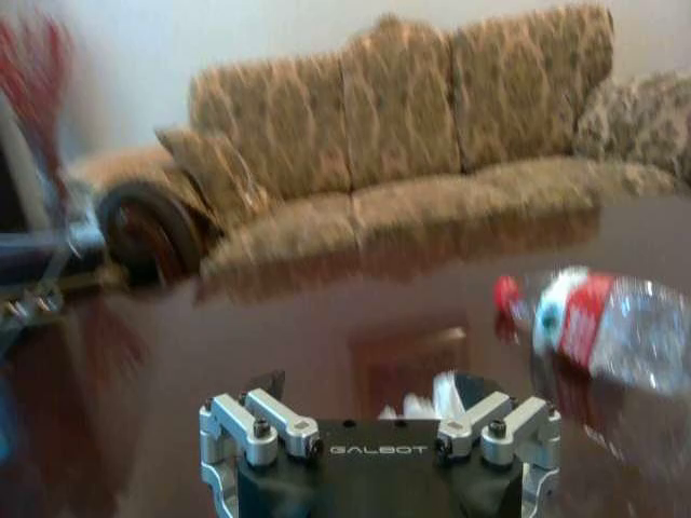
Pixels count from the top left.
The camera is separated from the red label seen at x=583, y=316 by 34.5cm.
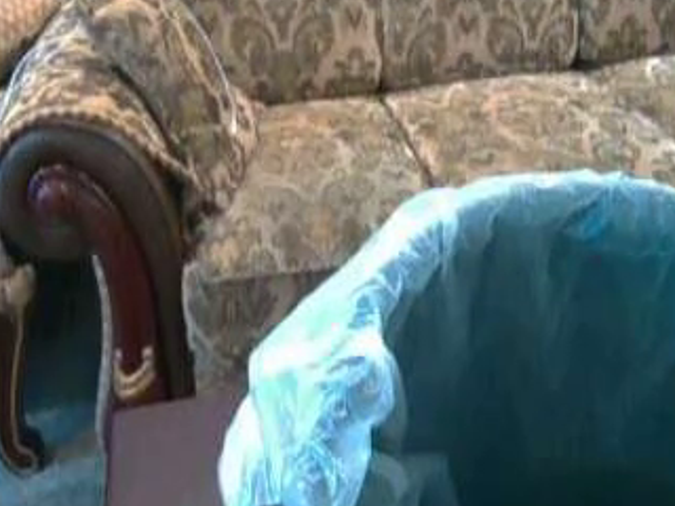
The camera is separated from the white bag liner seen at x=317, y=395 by 17.9cm.
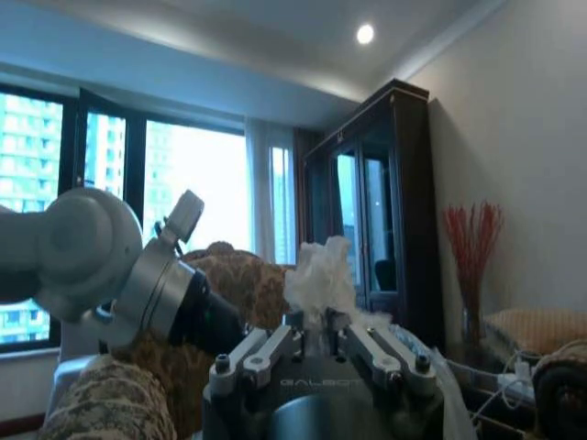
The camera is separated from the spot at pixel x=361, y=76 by 324.2cm.
